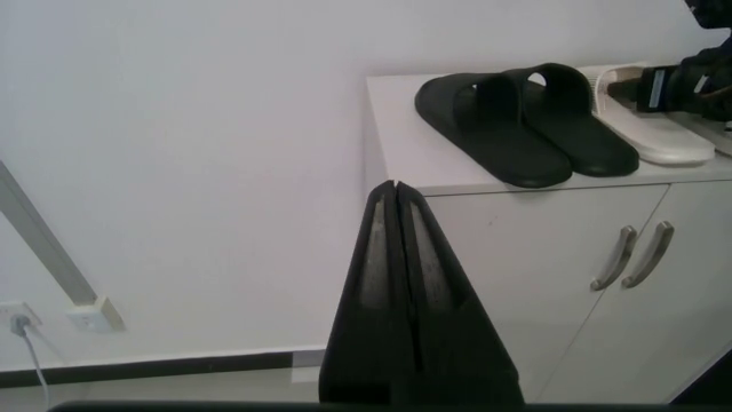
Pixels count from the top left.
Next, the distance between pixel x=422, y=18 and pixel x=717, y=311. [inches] 20.3 inches.
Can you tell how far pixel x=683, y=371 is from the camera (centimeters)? 54.4 centimeters.
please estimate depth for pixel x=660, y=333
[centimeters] 47.0 centimeters.
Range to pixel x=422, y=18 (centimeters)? 46.8 centimeters.
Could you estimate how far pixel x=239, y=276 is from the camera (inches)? 27.6 inches.
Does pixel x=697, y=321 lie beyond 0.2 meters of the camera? Yes.
